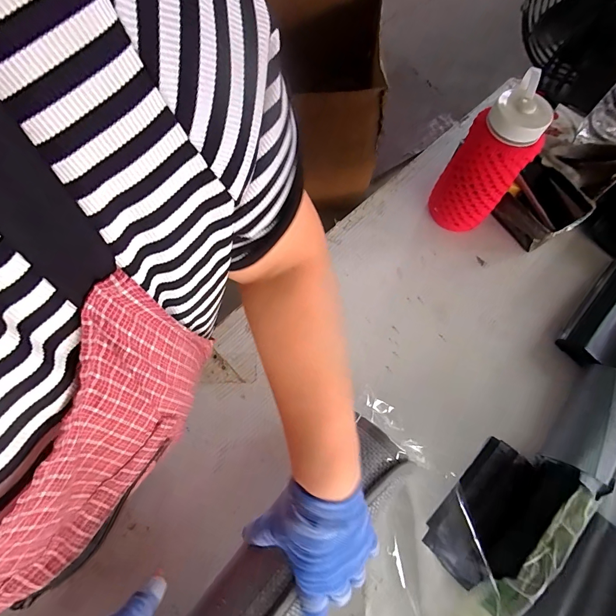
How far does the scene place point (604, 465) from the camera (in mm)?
440

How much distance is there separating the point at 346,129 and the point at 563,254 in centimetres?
87.6

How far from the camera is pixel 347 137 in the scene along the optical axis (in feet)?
4.126

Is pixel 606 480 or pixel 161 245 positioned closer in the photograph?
pixel 161 245

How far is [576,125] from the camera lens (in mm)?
684

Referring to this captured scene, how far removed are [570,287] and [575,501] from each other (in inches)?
12.16

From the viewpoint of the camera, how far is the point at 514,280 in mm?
575

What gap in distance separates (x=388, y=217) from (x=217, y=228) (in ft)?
1.524

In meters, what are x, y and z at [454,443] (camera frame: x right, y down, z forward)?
(0.221, 0.206, 0.538)

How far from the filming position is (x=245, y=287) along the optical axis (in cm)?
30.3

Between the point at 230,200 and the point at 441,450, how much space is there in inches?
20.12

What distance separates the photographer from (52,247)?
0.467ft

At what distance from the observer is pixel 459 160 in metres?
0.500

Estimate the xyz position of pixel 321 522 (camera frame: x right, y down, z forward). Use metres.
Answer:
(0.011, 0.179, 0.296)

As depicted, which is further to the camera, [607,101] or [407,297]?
[607,101]

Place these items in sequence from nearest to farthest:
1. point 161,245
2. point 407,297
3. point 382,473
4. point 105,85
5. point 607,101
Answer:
point 105,85 < point 161,245 < point 382,473 < point 407,297 < point 607,101

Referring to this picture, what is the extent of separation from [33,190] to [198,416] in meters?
0.402

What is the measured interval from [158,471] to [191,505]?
59mm

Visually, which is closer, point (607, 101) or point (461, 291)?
point (461, 291)

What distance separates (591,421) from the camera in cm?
46.2

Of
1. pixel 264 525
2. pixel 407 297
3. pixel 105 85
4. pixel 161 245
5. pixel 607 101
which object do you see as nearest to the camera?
pixel 105 85

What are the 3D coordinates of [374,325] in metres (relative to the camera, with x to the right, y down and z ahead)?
(0.100, 0.026, 0.537)

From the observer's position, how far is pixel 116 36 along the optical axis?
0.123 meters
